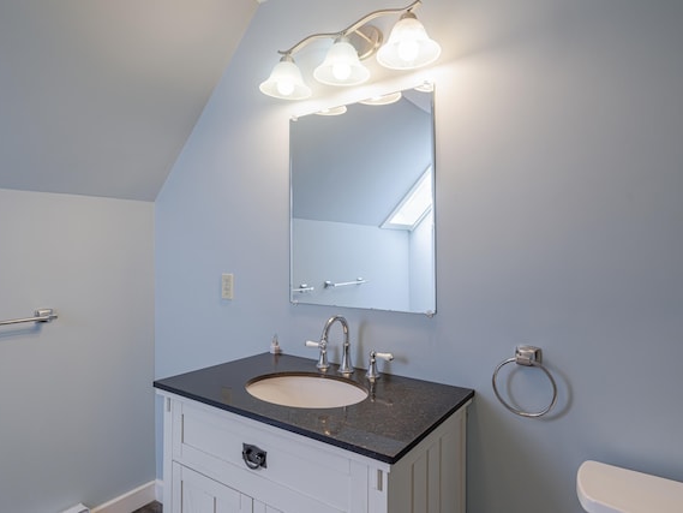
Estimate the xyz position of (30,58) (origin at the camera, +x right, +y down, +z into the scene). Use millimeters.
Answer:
(-1061, -676, 1434)

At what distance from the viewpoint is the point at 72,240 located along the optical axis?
1.92 meters

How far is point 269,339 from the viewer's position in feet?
5.80

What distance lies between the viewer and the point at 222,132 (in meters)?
1.92

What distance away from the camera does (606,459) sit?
110 cm

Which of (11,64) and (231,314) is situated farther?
(231,314)

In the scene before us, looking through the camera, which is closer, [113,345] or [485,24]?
[485,24]

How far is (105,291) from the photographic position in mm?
2039

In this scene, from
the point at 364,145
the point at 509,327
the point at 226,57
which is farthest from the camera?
the point at 226,57

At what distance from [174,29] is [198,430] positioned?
1.47 metres

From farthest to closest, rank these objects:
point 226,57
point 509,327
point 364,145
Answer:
point 226,57 > point 364,145 > point 509,327

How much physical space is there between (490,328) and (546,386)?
0.21 meters

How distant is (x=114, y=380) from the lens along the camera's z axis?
2.08 m

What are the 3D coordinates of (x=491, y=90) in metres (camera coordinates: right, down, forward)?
(0.44, -0.49, 1.25)

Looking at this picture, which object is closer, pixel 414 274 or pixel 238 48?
pixel 414 274

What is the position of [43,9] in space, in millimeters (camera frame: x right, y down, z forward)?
(-964, -800, 1360)

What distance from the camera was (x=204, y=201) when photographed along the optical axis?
6.53ft

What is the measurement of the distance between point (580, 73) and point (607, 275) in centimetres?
54

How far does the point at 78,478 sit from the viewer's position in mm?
1941

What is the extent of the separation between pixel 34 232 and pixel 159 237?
547 millimetres

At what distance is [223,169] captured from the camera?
192 centimetres

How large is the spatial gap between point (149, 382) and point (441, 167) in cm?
186

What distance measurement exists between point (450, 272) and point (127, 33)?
1.45 m
